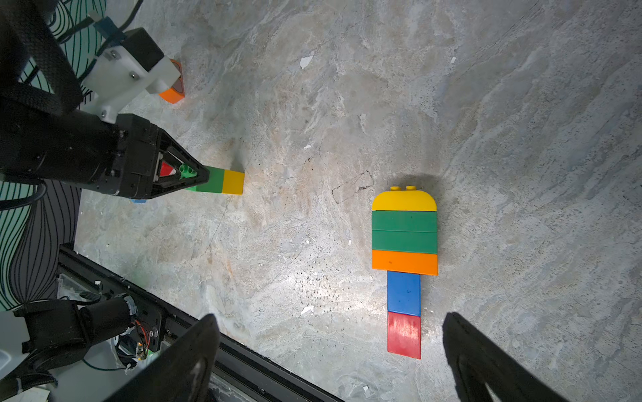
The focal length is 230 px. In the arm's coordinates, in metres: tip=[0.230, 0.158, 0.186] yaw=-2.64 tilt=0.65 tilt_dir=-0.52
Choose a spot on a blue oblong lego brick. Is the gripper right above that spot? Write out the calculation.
Blue oblong lego brick: pixel (404, 283)
Going straight down, the gripper lands at: (381, 262)
Gap right in the image ≈ 0.023 m
Gap up in the image ≈ -0.018 m
Image right, in the arm's axes = (cos(yaw), sin(yaw)) = (cos(-2.64), sin(-2.64)) = (-0.877, -0.481)
Image up, in the arm's axes = (-sin(yaw), cos(yaw)) = (0.481, -0.877)
Move = gap right × image right + gap up × image up = 0.023 × (-0.877, -0.481) + (-0.018) × (0.481, -0.877) = (-0.029, 0.005) m
New position = tip + move = (0.230, 0.158) + (-0.029, 0.005) = (0.201, 0.163) m
Length of the move = √((-0.029)² + 0.005²) = 0.029 m
Lined up (within 0.02 m)? 0.029 ≥ 0.02, so no
